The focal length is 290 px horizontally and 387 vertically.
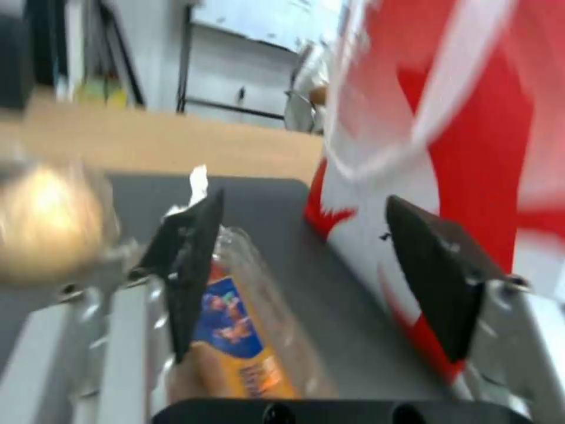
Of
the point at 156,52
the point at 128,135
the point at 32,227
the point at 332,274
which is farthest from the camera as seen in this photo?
the point at 156,52

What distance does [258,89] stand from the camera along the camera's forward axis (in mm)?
3197

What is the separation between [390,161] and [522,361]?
160 millimetres

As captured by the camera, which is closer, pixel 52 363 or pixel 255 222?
pixel 52 363

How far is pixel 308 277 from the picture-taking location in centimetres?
32.2

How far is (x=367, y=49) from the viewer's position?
259 mm

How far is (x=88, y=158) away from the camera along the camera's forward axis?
1.253 feet

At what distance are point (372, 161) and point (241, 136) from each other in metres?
0.448

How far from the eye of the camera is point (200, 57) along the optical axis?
276.5cm

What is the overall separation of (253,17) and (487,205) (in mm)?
2899

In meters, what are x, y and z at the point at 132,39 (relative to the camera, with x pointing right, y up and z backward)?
(-1.279, 1.108, -2.417)

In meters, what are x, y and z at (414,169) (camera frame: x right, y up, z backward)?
(0.109, 0.027, -0.235)

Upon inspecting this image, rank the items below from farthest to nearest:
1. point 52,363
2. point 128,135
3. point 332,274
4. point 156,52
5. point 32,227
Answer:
point 156,52
point 128,135
point 332,274
point 32,227
point 52,363

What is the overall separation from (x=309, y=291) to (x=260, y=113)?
3152 mm

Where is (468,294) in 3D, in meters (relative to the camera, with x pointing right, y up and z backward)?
(0.055, -0.018, -0.084)

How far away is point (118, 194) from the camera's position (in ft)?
1.100

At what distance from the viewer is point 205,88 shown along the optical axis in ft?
9.529

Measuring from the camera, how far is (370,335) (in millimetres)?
281

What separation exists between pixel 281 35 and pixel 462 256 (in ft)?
10.422

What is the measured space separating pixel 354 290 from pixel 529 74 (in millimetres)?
213

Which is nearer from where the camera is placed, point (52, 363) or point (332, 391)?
point (52, 363)

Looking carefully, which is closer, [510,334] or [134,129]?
[510,334]

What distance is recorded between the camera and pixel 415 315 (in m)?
0.265
